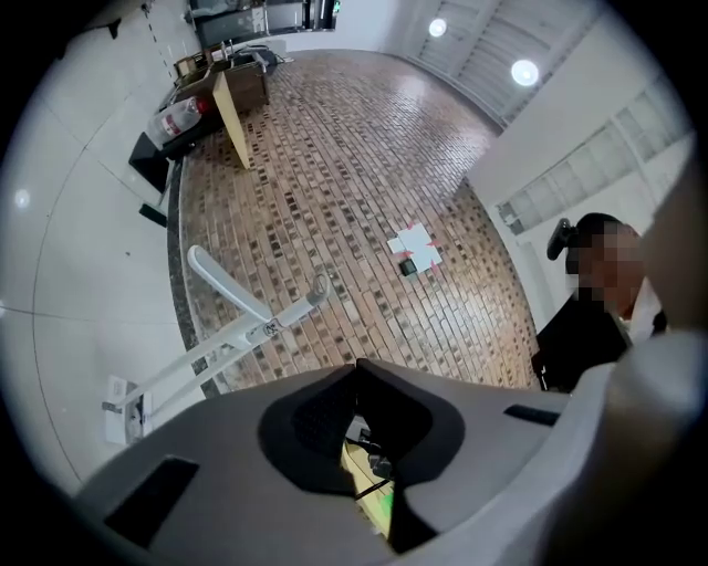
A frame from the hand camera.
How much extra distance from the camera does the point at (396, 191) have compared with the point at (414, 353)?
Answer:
8.2 in
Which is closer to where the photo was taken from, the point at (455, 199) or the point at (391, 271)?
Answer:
the point at (391, 271)
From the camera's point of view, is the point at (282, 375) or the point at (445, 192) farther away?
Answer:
the point at (445, 192)
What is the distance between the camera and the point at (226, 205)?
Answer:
34.1 in
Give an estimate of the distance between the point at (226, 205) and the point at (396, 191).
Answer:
45.1 in
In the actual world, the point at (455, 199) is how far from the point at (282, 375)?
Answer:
66.2 in
